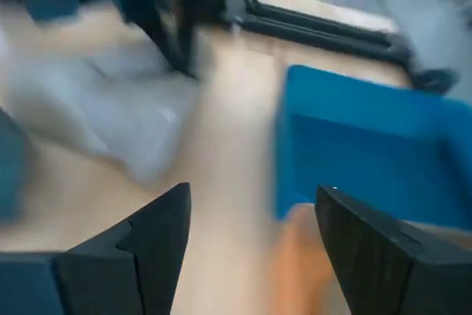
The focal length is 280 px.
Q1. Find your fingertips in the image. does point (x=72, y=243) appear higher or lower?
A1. Lower.

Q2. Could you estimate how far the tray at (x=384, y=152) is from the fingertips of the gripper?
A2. 321 millimeters.

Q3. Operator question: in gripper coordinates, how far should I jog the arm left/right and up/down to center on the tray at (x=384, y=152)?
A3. Right: 194 millimeters / down: 66 millimeters.

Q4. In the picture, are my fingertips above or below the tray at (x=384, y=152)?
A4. Below.

